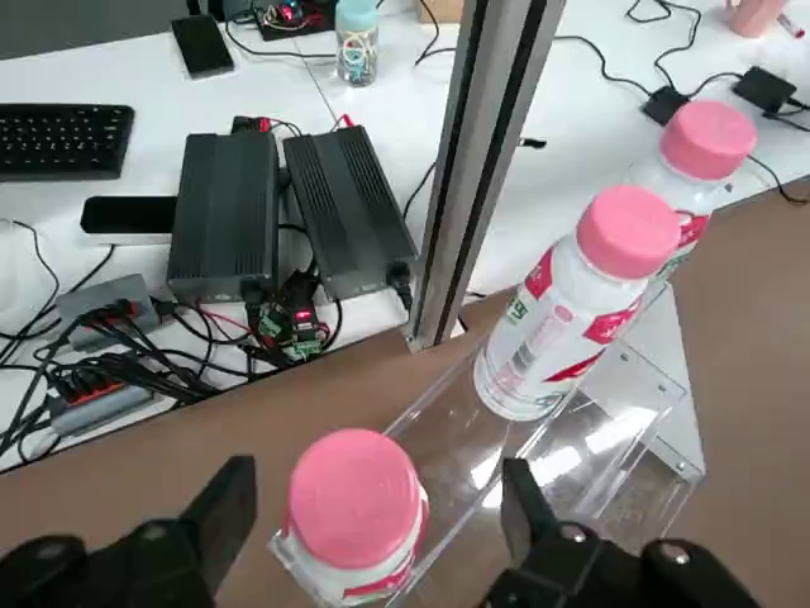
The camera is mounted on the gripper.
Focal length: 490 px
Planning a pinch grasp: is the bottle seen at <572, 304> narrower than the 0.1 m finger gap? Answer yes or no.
yes
